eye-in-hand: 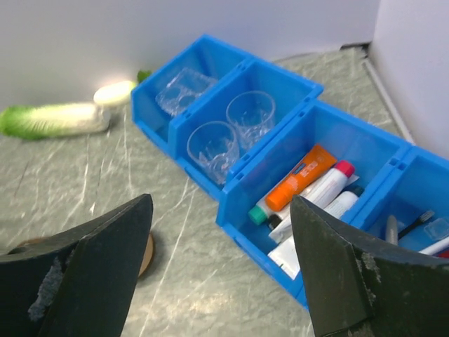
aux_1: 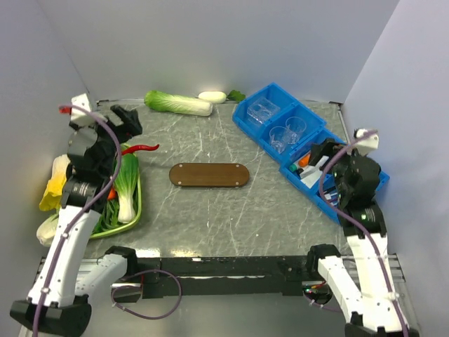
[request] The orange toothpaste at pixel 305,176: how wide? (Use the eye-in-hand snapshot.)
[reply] 1.3 inches
